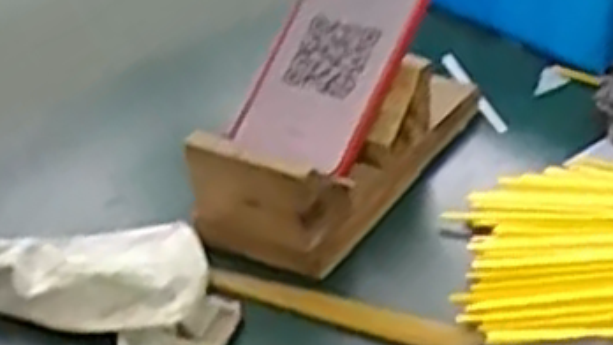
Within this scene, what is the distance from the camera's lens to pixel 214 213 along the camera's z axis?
0.632 m

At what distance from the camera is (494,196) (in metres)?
0.642

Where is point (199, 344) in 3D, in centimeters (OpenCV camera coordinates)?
(-5.1, 8.3, 56.5)

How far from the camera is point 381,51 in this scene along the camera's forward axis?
675 mm

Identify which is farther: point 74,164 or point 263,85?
point 74,164

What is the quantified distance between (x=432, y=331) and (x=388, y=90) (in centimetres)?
16.2

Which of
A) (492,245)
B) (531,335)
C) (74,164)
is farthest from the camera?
(74,164)

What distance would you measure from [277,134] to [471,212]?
0.117 m

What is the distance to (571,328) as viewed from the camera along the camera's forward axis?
0.550m

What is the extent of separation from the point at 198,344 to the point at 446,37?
354 millimetres

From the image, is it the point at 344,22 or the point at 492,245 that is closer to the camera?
the point at 492,245

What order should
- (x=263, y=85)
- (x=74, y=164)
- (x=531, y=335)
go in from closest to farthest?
1. (x=531, y=335)
2. (x=263, y=85)
3. (x=74, y=164)

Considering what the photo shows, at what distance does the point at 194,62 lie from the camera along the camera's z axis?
85.1cm

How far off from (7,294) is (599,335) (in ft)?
0.949

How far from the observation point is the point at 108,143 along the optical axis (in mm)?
801

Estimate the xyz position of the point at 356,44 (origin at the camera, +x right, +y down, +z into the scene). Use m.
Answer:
(0.029, -0.074, 0.681)

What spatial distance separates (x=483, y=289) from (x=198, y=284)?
141mm

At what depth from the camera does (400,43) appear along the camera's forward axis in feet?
2.221

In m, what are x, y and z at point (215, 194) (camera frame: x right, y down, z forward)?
(-0.049, 0.012, 0.631)

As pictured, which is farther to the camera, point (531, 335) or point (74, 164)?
point (74, 164)

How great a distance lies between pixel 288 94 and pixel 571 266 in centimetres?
19.3

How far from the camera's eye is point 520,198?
0.640 m

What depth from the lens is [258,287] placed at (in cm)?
59.8
